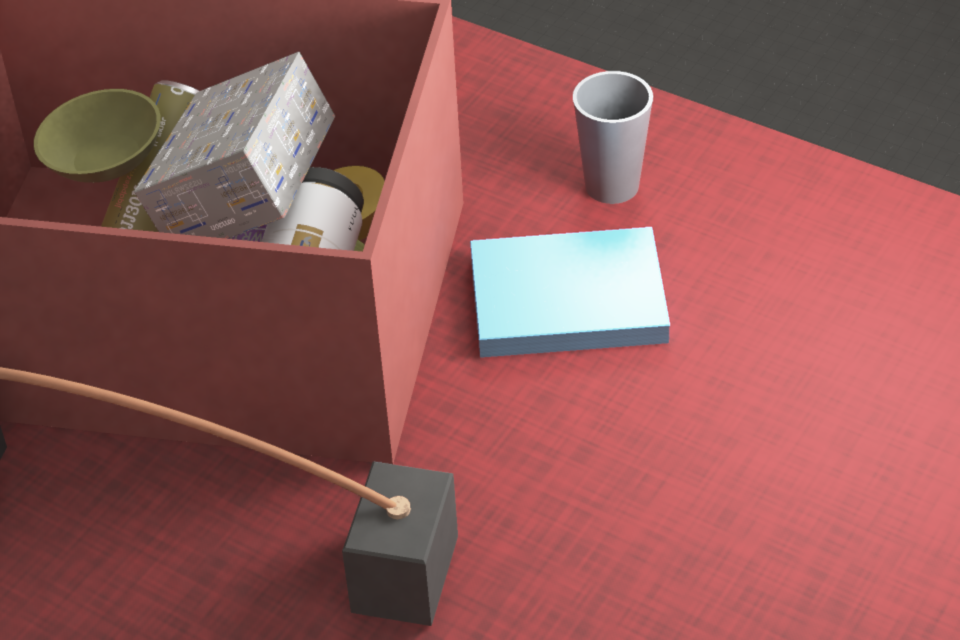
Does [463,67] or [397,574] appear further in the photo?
[463,67]

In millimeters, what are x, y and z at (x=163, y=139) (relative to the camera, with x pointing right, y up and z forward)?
(-252, 143, 1619)

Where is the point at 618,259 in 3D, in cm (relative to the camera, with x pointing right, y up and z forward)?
(11.5, 5.0, 168.8)

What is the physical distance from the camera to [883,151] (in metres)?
2.940

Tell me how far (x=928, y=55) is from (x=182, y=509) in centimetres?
186.7

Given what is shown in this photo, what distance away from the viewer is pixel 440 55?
5.239 ft

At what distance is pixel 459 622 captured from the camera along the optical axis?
1466 mm

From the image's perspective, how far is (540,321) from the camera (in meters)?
1.642

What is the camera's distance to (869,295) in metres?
1.679

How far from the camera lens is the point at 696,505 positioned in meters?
1.532

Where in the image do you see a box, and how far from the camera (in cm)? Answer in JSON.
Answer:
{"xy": [568, 292], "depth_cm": 166.4}

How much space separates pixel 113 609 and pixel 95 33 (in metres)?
0.501

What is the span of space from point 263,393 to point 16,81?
414 millimetres

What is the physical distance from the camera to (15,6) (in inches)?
66.66

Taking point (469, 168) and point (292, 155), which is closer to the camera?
point (292, 155)

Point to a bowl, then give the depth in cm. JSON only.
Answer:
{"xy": [98, 135], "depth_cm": 163.6}

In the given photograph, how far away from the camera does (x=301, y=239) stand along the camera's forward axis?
1.501 metres

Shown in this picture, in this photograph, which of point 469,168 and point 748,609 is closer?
point 748,609

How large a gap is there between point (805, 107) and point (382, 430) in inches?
63.92
